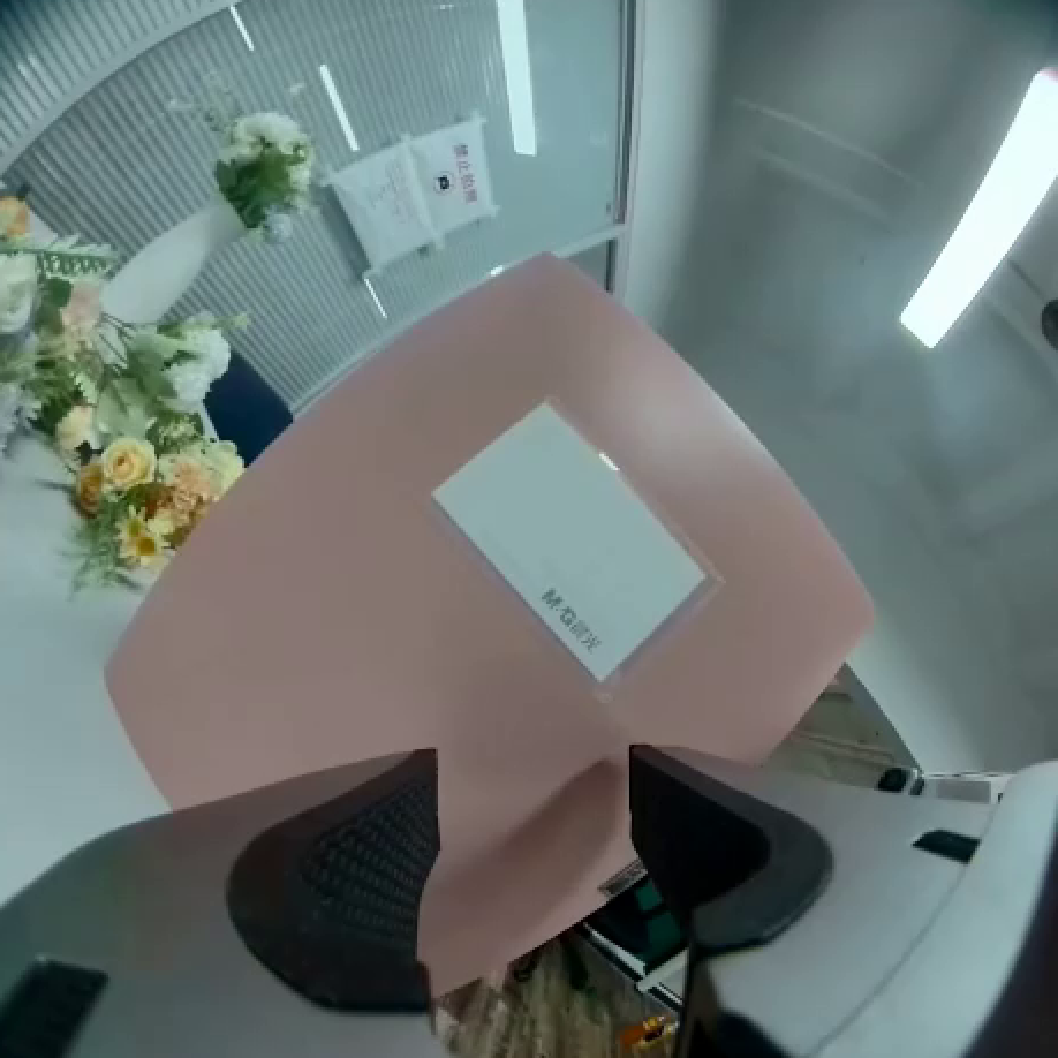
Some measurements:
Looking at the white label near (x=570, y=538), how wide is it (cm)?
That'd be about 5.6 centimetres.

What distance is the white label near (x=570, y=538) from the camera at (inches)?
It's about 4.7 inches away.

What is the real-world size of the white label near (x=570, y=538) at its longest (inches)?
Approximately 3.5 inches.

